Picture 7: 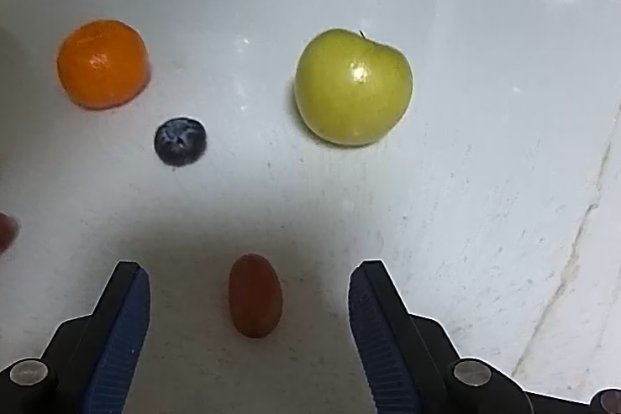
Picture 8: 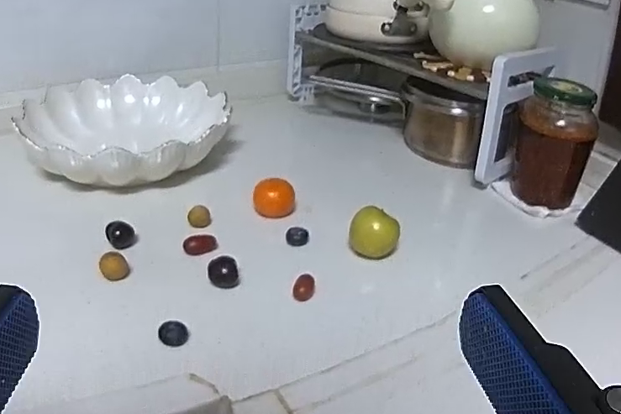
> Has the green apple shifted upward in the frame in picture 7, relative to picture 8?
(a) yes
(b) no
a
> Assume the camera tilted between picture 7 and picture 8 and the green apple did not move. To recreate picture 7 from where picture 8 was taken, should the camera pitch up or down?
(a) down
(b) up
a
